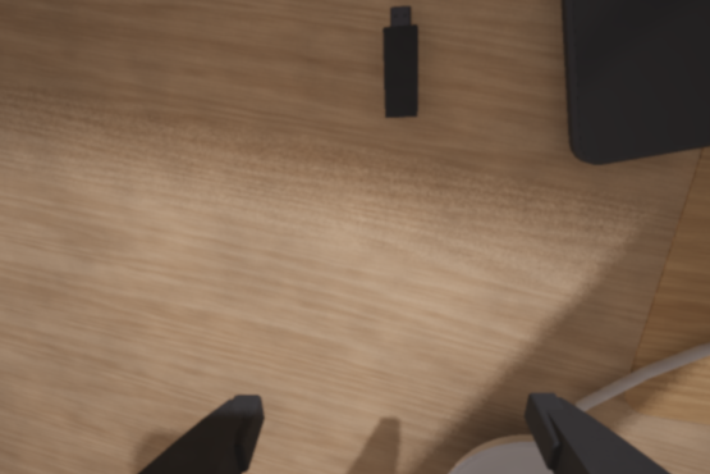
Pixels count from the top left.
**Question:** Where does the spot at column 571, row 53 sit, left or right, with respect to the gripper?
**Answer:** Right, that's it.

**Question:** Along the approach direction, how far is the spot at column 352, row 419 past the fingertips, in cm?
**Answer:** 7.2 cm from the fingertips.

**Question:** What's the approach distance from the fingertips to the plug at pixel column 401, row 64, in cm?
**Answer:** The plug at pixel column 401, row 64: 8.3 cm.

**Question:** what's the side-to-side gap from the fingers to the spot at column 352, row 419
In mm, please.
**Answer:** About 18 mm left, I think.

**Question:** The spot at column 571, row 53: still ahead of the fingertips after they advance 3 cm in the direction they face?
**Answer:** yes

